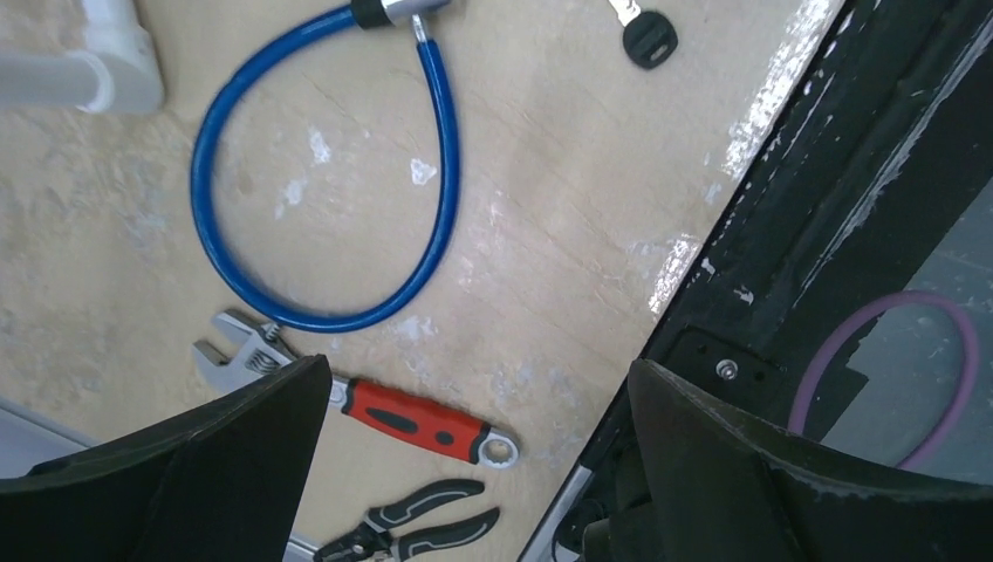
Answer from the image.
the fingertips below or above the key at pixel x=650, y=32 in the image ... below
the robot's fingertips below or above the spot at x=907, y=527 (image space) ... above
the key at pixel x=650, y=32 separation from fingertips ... 22.2 centimeters
